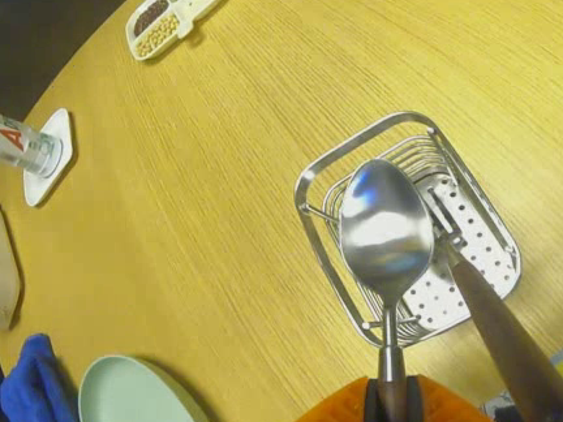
Which one is closer up, the white coaster at x=41, y=188 or the surface at x=428, y=194? Format: JSON
Answer:
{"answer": "surface at x=428, y=194"}
farther from camera: the surface at x=85, y=292 than the surface at x=540, y=279? Format: JSON
Answer:
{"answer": true}
what depth is the surface at x=133, y=73 at
Measure in mm. Format: JSON
Answer:
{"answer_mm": 528}
How far is the white coaster at x=41, y=188 located from the surface at x=134, y=295? Measure in mm. Format: JSON
Answer:
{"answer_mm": 310}
Let me know whether the surface at x=484, y=223 is farther from the camera than 400 millimeters. Format: JSON
Answer:
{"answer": false}
From this vantage point, how far off is the surface at x=346, y=132? Measure in mm. Format: JSON
Answer:
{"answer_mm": 316}
Tell me how far into the scene the surface at x=134, y=295 sits, measured from the camera. Measure in mm. Format: JSON
Answer:
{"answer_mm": 402}
